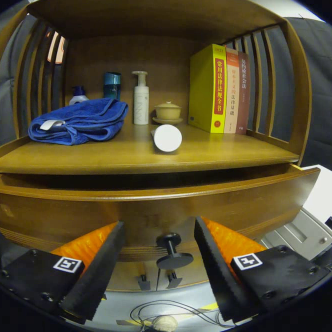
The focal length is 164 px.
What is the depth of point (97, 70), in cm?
41.5
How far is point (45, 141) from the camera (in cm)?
25.5
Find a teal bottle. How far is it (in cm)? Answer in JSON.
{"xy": [112, 85], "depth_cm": 41.9}
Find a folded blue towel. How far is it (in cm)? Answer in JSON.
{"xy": [79, 122], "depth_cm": 25.0}
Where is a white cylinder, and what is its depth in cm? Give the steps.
Pixel: (167, 137)
Edges: (152, 139), (181, 139)
Apparent size = 181 − 152 = 29 px
True size ≈ 4.0 cm
Distance = focal length × true size / apparent size = 164 × 4.0 / 29 = 22.6 cm
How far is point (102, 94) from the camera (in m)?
0.454
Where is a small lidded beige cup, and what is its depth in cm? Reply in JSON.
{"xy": [167, 111], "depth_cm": 44.7}
